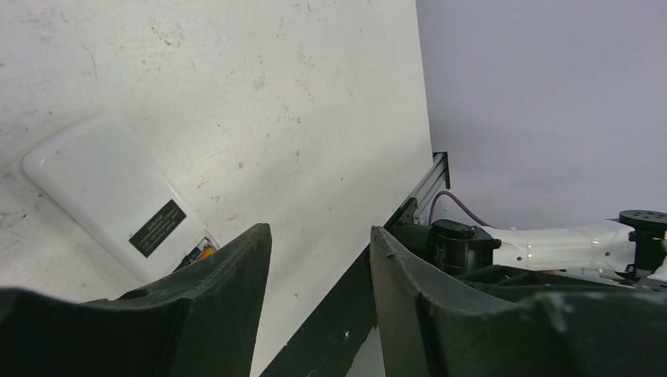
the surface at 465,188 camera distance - 783mm.
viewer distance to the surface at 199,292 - 76mm.
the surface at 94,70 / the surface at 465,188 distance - 739mm.
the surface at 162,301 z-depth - 64mm.
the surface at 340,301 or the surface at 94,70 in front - The surface at 94,70.
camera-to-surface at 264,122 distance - 314mm.
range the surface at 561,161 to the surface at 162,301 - 762mm.
